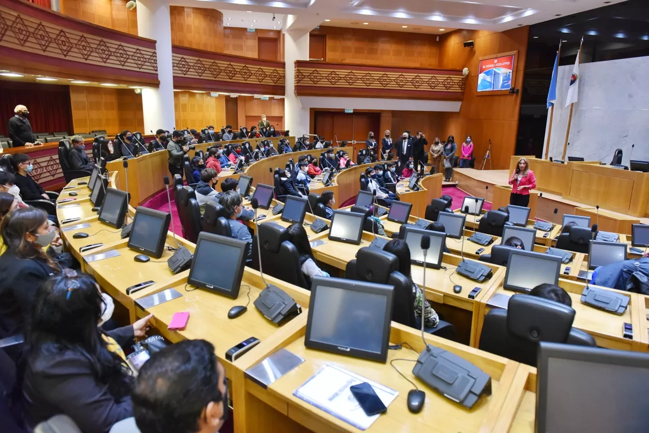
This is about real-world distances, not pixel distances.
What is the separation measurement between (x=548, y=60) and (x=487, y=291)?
45.1ft

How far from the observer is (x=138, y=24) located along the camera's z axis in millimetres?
12547

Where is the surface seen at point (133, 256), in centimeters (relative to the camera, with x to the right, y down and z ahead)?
(-155, 33, 340)

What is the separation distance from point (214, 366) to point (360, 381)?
31.4 inches

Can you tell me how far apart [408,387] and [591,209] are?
349 inches

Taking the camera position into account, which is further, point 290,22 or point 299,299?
point 290,22

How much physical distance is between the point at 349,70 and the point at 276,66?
2.90 meters

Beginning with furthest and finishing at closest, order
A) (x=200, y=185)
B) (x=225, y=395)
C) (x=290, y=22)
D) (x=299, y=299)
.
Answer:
(x=290, y=22) > (x=200, y=185) > (x=299, y=299) > (x=225, y=395)

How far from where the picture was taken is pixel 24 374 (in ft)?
5.08

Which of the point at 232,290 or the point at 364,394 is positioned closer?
the point at 364,394

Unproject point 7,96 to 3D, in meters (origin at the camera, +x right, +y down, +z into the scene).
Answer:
(-8.72, -3.31, 11.53)

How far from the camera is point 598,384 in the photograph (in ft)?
4.75

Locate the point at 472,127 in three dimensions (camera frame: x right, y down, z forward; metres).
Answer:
(6.21, -3.73, 17.66)

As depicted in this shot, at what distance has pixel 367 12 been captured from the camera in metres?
14.3

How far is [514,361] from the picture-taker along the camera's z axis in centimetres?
189

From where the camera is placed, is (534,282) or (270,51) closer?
(534,282)

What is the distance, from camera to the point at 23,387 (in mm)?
1537

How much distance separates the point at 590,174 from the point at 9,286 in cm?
1068

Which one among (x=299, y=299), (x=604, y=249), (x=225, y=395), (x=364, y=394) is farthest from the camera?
(x=604, y=249)

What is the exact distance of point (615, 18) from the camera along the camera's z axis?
38.2ft

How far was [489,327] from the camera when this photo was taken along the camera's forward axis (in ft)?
7.83

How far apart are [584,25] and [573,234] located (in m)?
10.5

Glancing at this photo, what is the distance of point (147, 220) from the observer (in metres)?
3.54
